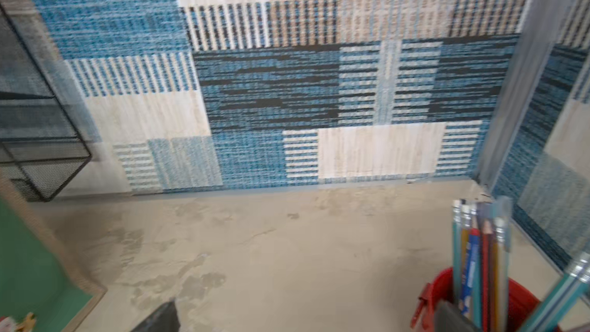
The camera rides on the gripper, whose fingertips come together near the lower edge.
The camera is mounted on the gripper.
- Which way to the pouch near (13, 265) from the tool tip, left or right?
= left
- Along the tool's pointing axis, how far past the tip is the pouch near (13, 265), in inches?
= 5.8
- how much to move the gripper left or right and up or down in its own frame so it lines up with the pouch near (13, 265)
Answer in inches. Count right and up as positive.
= (-12.7, -4.8)
